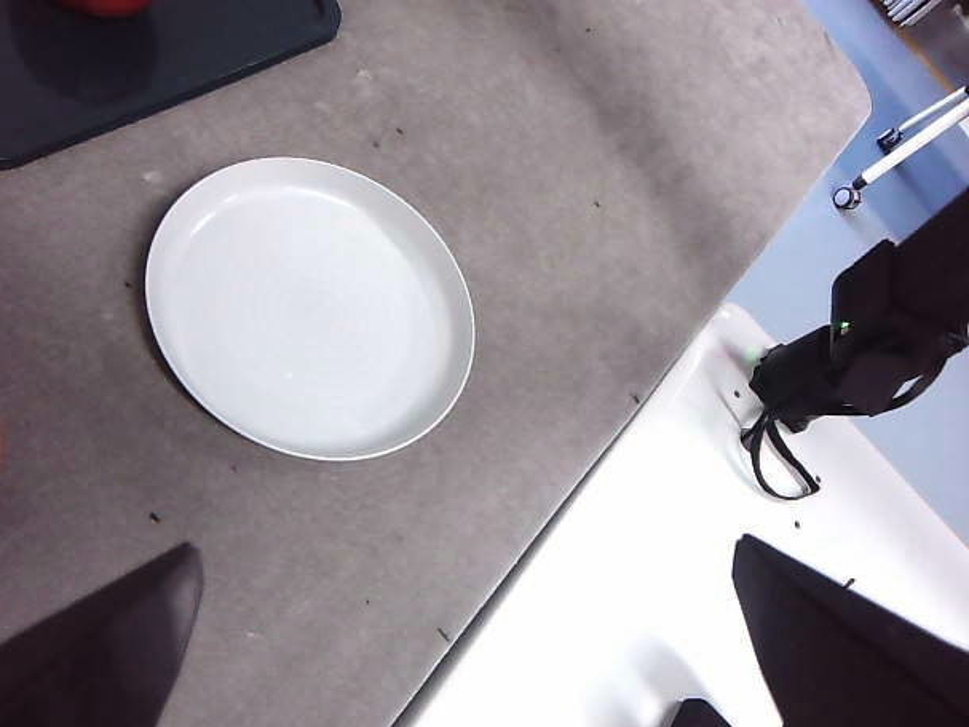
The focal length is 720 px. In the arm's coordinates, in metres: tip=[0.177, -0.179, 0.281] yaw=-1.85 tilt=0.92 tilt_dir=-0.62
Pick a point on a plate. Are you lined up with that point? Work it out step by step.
Plate: pixel (310, 307)
Where the gripper would land if it went straight down: (247, 694)
Offset right in the image ≈ 0.006 m
Offset up in the image ≈ 0.205 m
Image right, in the arm's axes = (cos(yaw), sin(yaw)) = (cos(-1.85), sin(-1.85)) = (-0.276, -0.961)
Image up, in the arm's axes = (-sin(yaw), cos(yaw)) = (0.961, -0.276)
Move = offset right × image right + offset up × image up = 0.006 × (-0.276, -0.961) + 0.205 × (0.961, -0.276) = (0.195, -0.062) m
Target = tip + move = (0.177, -0.179) + (0.195, -0.062) = (0.372, -0.241) m
Distance to move = √(0.195² + (-0.062)²) = 0.205 m
Lined up (within 0.02 m)? 0.205 ≥ 0.02, so no
